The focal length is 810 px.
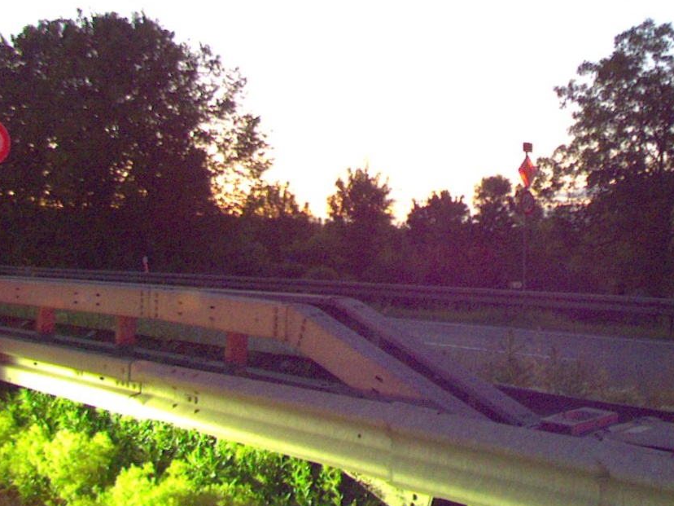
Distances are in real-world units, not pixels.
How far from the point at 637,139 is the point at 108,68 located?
76.1 ft

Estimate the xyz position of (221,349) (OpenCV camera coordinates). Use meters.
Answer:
(-1.08, 0.89, 8.04)

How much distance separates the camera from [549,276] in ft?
105

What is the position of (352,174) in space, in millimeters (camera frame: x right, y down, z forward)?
(926, -3989, 42397)

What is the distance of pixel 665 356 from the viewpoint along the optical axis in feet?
40.2

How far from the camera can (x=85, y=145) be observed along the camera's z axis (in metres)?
32.7

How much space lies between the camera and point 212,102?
114 ft

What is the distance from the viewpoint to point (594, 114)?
1323 inches

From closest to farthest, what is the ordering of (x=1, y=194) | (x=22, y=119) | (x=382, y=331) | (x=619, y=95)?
(x=382, y=331) → (x=619, y=95) → (x=22, y=119) → (x=1, y=194)

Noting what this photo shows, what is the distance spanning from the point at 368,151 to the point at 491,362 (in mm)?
33054

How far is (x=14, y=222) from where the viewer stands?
45.0m

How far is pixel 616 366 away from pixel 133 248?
28.0m

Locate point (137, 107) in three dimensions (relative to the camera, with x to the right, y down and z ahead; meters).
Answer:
(-7.96, -5.75, 33.77)

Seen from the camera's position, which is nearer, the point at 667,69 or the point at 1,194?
the point at 667,69

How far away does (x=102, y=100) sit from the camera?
3414 centimetres

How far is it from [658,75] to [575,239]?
784cm

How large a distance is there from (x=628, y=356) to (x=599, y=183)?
19.8 metres

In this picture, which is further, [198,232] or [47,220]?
[47,220]

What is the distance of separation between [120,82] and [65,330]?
30.1 m

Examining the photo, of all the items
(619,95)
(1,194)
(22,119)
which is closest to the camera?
(619,95)

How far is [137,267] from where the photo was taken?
34.9m

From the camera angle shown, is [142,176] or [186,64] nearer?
[142,176]

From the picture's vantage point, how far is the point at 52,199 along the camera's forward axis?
3821 centimetres
